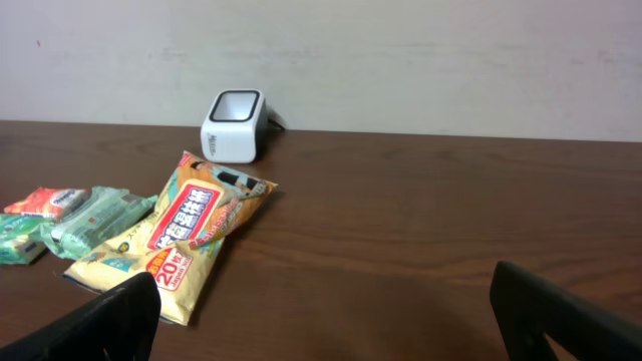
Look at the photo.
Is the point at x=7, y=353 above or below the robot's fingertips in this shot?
below
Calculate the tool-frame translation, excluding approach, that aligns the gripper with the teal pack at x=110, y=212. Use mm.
236 mm to the left, 114 mm down
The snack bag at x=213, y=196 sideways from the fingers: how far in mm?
113 mm to the left
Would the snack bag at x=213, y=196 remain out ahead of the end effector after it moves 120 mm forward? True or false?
true
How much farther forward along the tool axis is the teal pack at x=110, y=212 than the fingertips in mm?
243 mm
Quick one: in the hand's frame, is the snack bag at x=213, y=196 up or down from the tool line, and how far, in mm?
89 mm down
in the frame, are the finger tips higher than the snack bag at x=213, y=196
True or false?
false
